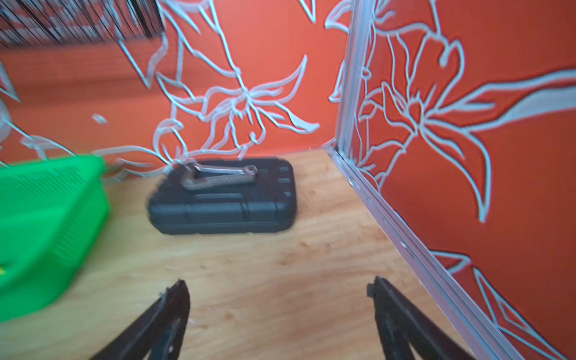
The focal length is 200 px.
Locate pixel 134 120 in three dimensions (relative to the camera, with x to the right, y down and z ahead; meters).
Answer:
(-0.331, -0.114, 0.455)

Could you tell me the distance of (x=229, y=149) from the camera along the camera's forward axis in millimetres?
542

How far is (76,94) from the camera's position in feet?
1.33

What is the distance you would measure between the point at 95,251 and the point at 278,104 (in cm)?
44.7

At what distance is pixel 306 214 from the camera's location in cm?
37.5

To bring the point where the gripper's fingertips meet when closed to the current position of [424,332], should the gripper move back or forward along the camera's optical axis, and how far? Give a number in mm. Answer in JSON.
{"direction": "back", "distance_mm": 32}

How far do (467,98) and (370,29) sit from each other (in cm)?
25.4

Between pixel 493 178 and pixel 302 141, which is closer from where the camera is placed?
pixel 493 178

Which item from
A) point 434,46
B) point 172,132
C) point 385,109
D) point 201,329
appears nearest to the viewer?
point 201,329

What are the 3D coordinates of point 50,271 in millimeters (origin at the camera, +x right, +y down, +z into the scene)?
(-296, 118, 259)

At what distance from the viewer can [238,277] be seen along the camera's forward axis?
29.2 centimetres

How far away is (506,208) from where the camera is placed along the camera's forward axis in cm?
24.2

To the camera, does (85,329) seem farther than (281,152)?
No

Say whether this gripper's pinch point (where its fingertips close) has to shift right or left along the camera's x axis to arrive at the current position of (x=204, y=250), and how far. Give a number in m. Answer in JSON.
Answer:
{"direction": "left", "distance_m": 0.123}

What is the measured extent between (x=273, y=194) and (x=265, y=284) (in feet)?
0.40

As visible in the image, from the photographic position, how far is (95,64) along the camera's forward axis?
1.269ft

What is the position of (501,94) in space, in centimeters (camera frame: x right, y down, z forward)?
(25.2, -8.5, 23.0)

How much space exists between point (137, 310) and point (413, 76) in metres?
0.53

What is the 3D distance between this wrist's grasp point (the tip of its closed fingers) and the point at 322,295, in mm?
209

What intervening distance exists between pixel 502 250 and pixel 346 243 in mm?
188

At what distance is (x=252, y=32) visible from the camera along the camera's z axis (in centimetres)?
41.3

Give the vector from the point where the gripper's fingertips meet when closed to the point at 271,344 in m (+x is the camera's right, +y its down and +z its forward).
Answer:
(-0.010, 0.132, 0.136)

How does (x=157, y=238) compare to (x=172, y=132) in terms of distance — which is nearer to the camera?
(x=157, y=238)

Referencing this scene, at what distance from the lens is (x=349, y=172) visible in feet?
1.70

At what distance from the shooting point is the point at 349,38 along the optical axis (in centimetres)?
45.4

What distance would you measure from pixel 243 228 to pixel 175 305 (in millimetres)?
252

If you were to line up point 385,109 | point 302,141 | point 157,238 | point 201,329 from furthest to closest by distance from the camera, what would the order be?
point 302,141
point 385,109
point 157,238
point 201,329
